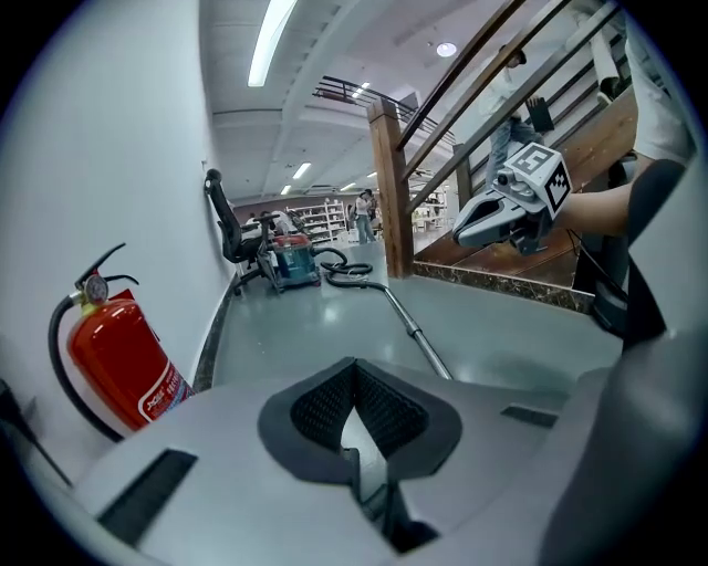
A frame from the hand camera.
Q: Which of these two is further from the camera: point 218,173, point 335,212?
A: point 335,212
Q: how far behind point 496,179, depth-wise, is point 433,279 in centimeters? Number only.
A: 97.0
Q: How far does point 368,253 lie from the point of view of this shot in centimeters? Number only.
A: 248.3
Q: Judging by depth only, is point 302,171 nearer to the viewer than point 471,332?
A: No.
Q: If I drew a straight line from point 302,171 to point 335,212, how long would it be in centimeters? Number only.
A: 163.1
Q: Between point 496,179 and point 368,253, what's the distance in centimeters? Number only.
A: 229.9
